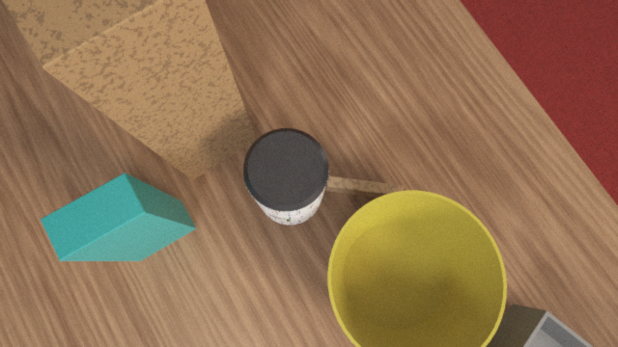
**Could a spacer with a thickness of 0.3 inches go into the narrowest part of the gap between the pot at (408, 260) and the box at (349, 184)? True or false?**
True

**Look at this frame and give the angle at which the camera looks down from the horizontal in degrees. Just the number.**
78

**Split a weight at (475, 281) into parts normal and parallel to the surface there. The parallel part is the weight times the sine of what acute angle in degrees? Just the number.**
78

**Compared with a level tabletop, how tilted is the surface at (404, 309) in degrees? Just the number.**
0

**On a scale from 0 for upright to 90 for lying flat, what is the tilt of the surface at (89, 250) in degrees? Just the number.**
1

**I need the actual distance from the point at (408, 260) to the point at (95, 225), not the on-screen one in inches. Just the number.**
11.1

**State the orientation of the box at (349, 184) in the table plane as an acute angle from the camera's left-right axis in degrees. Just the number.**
8

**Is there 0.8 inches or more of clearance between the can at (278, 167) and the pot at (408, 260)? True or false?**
True

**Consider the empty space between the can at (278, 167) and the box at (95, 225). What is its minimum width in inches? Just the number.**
2.7

